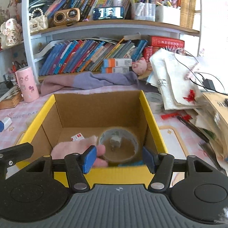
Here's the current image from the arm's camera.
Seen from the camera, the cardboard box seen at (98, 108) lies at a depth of 33.9 cm.
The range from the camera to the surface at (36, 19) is 45.5 cm.
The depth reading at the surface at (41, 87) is 56.4 cm.
